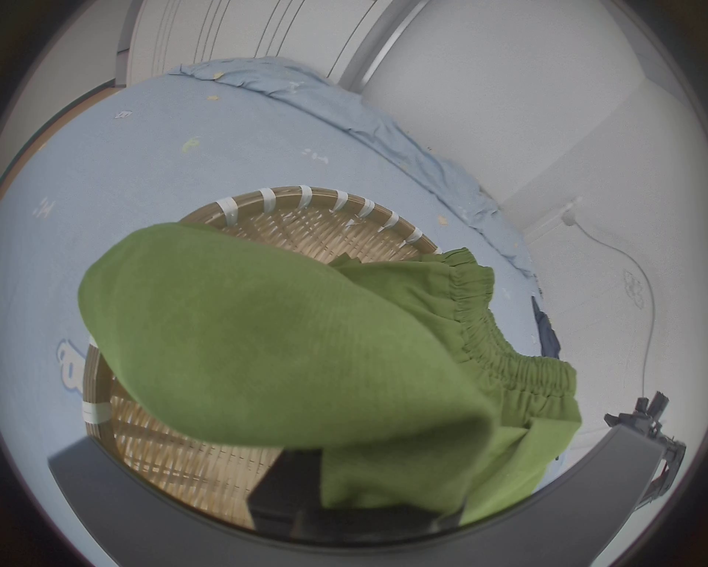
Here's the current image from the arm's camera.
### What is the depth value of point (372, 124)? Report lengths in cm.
42.4cm

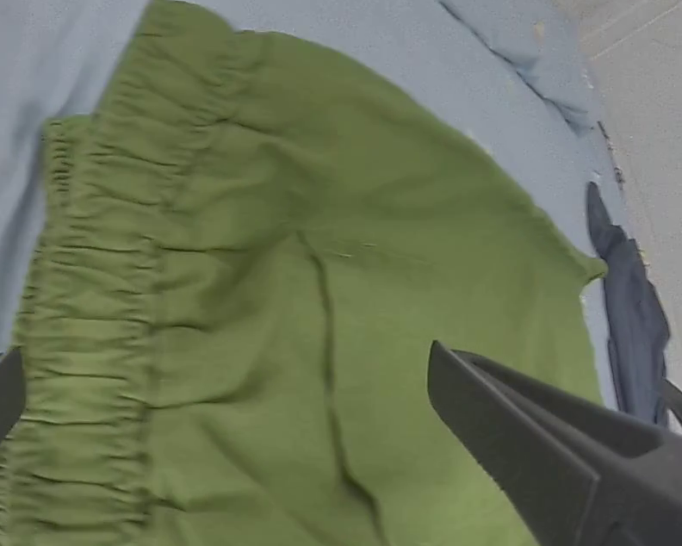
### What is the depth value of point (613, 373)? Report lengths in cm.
55.2cm

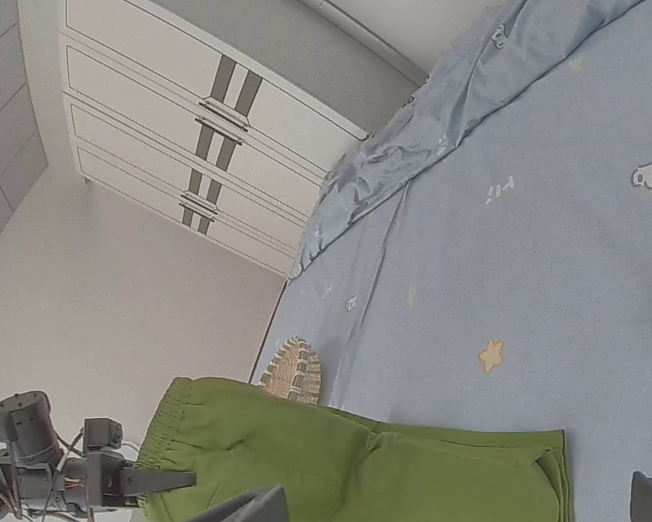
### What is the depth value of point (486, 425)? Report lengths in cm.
29.6cm

